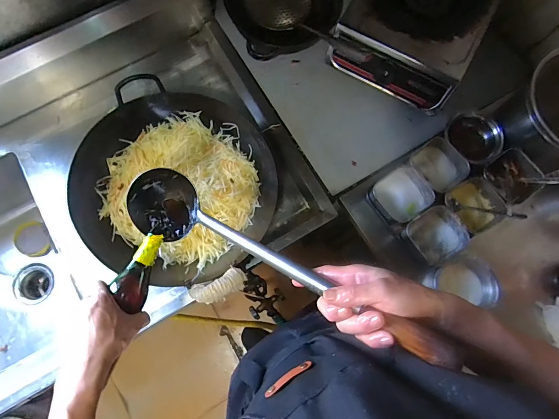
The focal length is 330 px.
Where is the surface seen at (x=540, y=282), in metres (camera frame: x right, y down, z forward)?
(0.586, 0.163, 0.748)

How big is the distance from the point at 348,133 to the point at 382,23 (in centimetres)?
27.3

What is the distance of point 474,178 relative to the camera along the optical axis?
73.5 cm

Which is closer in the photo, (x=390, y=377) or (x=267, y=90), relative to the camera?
(x=390, y=377)

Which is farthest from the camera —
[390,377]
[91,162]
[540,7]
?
[540,7]

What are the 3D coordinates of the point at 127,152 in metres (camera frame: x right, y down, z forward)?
(-0.328, -0.123, 0.717)

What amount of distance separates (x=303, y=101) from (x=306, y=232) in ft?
1.069

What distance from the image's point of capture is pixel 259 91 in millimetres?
826

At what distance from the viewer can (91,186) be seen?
0.655 meters

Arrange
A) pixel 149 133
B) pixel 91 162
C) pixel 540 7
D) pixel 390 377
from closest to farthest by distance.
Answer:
pixel 390 377 < pixel 91 162 < pixel 149 133 < pixel 540 7

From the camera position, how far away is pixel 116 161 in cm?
70.7

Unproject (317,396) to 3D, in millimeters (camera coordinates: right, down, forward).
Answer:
(41, 198, 351)

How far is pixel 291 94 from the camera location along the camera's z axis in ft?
2.701

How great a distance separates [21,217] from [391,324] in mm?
1212

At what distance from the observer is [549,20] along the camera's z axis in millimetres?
803

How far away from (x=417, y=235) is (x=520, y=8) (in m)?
0.652

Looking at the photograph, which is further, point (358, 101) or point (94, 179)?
point (358, 101)

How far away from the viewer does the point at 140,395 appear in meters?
1.526

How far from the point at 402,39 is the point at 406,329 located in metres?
0.703

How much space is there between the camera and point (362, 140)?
0.801 m

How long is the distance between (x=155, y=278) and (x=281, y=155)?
1.266 feet

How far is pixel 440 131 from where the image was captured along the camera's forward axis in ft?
2.608
